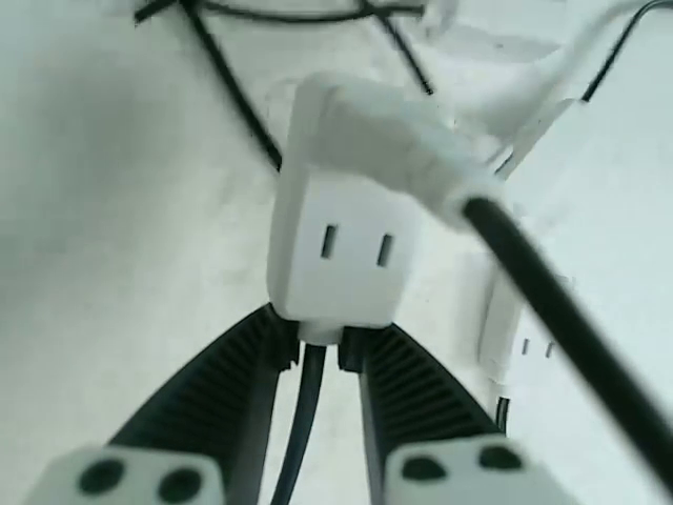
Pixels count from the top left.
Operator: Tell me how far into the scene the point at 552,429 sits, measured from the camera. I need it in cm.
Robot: 21.5 centimetres.
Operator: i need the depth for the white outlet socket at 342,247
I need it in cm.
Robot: 10.8 centimetres.
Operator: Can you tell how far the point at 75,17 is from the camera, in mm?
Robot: 160 millimetres.
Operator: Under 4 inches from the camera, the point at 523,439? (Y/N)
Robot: N.
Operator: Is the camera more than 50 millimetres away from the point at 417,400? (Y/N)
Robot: Y.
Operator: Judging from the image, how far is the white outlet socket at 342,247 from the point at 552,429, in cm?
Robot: 16.4 centimetres.
